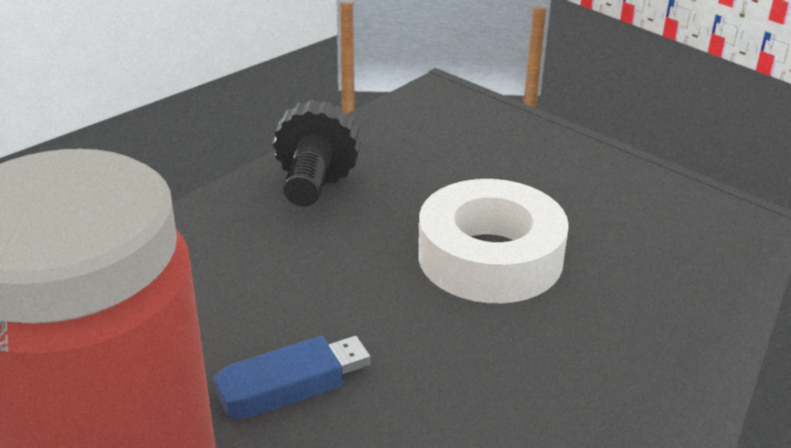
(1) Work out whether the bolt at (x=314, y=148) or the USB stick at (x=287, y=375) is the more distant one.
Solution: bolt
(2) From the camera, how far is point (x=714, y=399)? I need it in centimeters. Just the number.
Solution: 43.1
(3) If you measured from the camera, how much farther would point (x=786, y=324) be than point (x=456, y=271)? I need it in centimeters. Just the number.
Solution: 202.4
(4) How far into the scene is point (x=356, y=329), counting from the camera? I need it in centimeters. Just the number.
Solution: 36.6
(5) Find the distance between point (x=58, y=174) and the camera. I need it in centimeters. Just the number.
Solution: 24.3
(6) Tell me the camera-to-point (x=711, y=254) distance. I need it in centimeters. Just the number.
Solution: 40.7
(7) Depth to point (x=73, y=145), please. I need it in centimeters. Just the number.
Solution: 305.6
